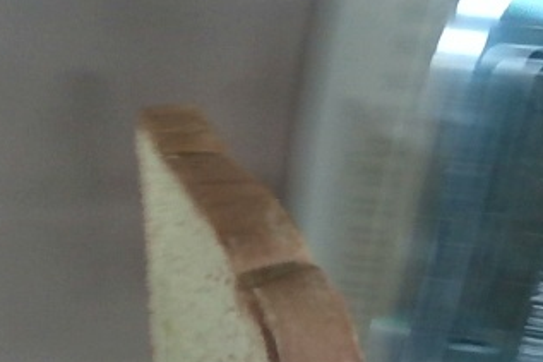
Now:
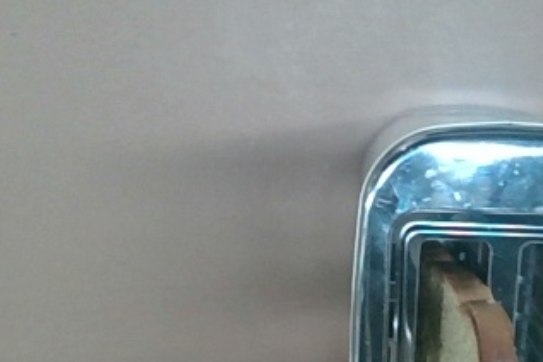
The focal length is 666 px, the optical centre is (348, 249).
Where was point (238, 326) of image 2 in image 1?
[126, 183]
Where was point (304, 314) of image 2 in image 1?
hidden
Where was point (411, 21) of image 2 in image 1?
out of view
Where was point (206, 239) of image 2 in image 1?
[84, 52]
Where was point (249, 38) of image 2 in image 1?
out of view
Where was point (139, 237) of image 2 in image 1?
out of view
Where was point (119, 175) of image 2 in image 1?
out of view
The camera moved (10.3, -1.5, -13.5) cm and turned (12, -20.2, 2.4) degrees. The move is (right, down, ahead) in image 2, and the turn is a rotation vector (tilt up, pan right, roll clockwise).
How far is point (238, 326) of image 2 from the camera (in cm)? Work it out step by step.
Match in image 1: (126, 183)
Lens distortion: small
Corrected for the turn = (126, 183) rotated by (-12, 20.2, -2.4) degrees = (370, 328)
Disparity in x = 370 - 238 = 132 px
Pixels from centre = 370 - 348 = 22 px
Depth = (focal length * move right - pixels from centre * move ahead) / disparity = (666 * 10.3 - 22 * (-13.5)) / 132 = (6859.8 - (-297)) / 132 = 7156.8 / 132 = 54.2 cm
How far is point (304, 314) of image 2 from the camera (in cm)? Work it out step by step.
Match in image 1: hidden, so can't triangulate
Depth ≈ 54.7 cm
